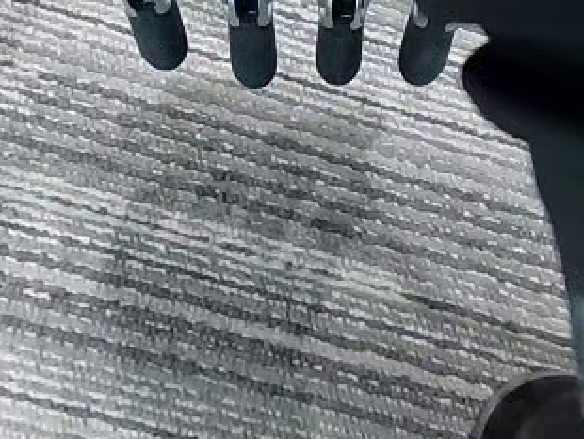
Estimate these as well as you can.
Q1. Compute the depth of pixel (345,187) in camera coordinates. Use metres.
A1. 0.228 m

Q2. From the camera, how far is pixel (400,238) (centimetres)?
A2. 22.6 cm

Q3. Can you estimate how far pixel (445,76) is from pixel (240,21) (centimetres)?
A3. 11.9 cm

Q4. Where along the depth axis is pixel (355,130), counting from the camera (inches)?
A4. 9.2 in

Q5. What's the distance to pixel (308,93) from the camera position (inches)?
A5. 9.2 in

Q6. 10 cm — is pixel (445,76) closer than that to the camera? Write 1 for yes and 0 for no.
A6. 0

